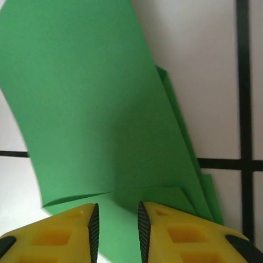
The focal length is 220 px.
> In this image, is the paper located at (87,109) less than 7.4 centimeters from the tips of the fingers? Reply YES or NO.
YES.
